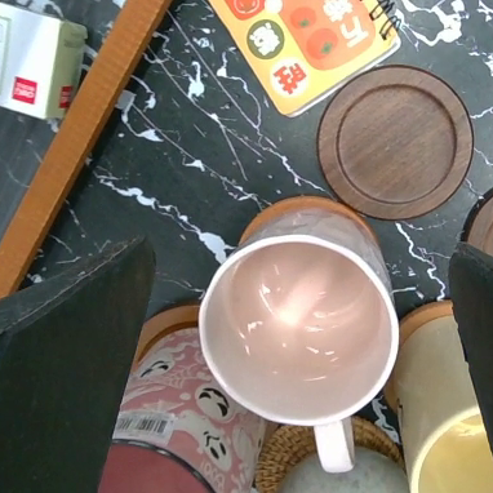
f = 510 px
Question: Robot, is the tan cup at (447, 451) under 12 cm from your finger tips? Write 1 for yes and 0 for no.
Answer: 0

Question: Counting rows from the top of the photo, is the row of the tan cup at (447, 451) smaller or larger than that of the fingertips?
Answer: Larger.

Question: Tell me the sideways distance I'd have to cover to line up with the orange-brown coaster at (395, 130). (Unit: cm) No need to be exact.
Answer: 5 cm right.

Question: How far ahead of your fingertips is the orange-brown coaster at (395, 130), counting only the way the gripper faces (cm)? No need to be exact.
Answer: 13 cm.

